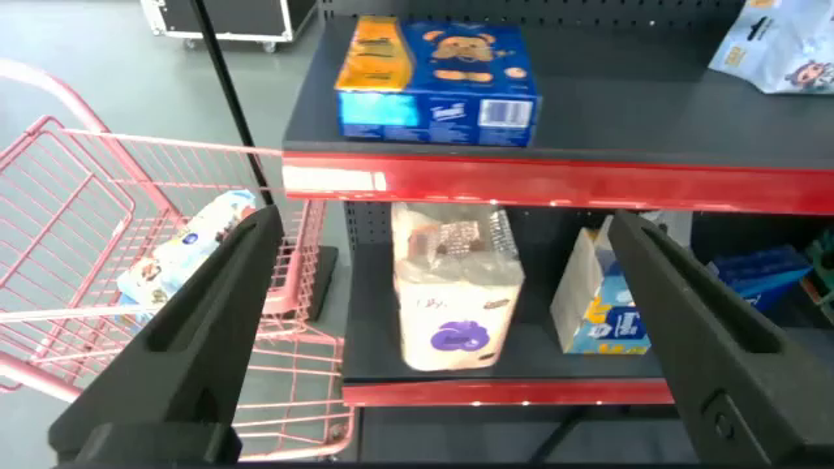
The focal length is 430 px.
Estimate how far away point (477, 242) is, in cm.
56.9
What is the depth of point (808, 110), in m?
0.437
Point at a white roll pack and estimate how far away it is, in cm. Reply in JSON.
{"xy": [455, 293], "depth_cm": 56.9}
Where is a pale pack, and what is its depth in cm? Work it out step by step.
Pixel: (183, 248)
Opposite edges: (130, 298), (254, 197)
Size in the image = √((254 − 130)² + (298 − 197)²) = 160 px
True size ≈ 22.4 cm
Distance from the camera = focal length × true size ÷ size in the image = 430 × 22.4 ÷ 160 = 60.2 cm
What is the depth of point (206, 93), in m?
2.331
